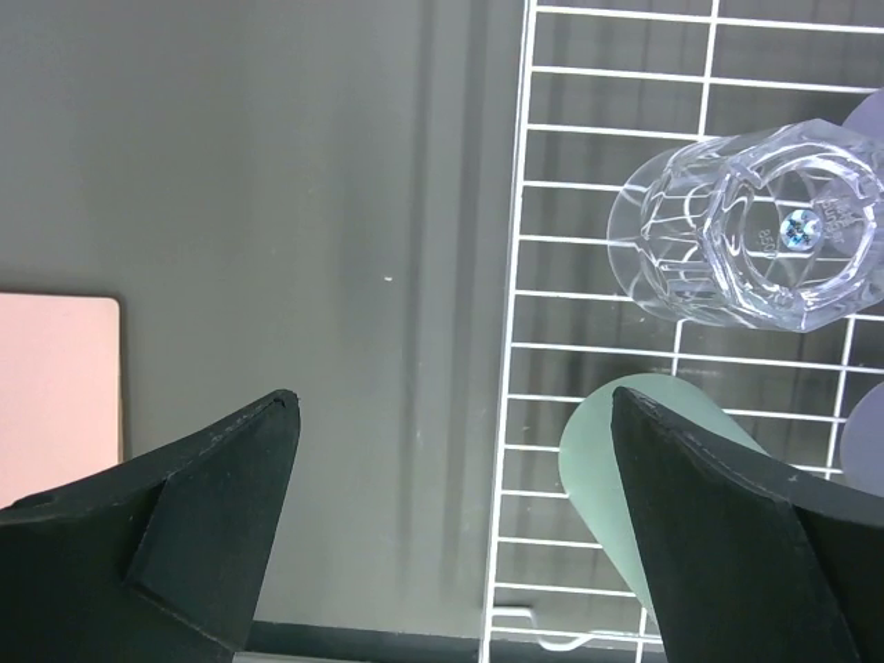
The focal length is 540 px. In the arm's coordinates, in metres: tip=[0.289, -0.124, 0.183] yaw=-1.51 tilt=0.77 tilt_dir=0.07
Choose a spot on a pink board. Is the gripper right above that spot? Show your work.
Pink board: at (60, 341)
Going straight down, the gripper lands at: (457, 335)
Error right in the picture ≈ -0.235 m
Error up in the picture ≈ -0.003 m
Picture right, in the arm's axes = (cos(yaw), sin(yaw)) = (cos(-1.51), sin(-1.51)) = (0.061, -0.998)
Picture up, in the arm's axes = (-sin(yaw), cos(yaw)) = (0.998, 0.061)
Move = error right · picture right + error up · picture up = -0.235 · (0.061, -0.998) + (-0.003) · (0.998, 0.061) = (-0.017, 0.234) m
Target = tip + move = (0.289, -0.124) + (-0.017, 0.234) = (0.272, 0.110) m
Length of the move = √((-0.017)² + 0.234²) = 0.235 m
Lined up (within 0.02 m)? 0.235 ≥ 0.02, so no
